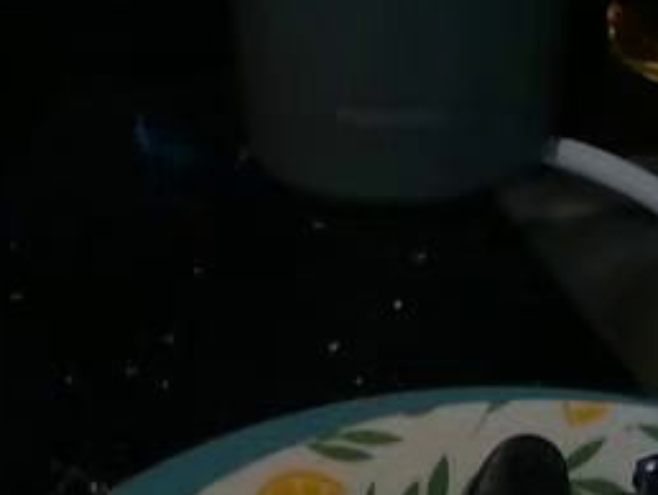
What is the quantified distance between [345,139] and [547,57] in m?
0.068

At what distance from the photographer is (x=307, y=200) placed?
0.346 meters

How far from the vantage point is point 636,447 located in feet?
0.631

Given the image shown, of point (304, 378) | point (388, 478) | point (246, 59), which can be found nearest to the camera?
point (388, 478)

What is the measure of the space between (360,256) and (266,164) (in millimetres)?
58

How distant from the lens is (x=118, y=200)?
0.355 meters

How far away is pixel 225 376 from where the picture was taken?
26.3cm

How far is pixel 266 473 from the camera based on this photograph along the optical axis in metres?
0.195

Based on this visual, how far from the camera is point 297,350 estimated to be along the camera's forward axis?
0.272 meters

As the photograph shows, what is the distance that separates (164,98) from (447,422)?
257 millimetres

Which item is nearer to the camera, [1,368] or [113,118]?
[1,368]

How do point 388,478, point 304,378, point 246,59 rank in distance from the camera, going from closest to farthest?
1. point 388,478
2. point 304,378
3. point 246,59

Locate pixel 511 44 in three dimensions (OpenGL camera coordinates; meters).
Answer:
(0.054, 0.059, -0.317)

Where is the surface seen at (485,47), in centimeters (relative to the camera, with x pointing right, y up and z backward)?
(4.5, 5.8, -31.2)

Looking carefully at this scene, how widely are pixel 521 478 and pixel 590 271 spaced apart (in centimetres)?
18.7

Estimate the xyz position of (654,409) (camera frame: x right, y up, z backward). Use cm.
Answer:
(6.2, -3.1, -19.9)

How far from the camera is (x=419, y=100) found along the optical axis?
0.315m

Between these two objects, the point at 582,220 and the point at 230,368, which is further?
the point at 582,220

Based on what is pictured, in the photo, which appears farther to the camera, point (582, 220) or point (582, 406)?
point (582, 220)

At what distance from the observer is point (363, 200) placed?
33.5 centimetres

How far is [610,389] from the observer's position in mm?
257

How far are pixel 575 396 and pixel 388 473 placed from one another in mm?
40
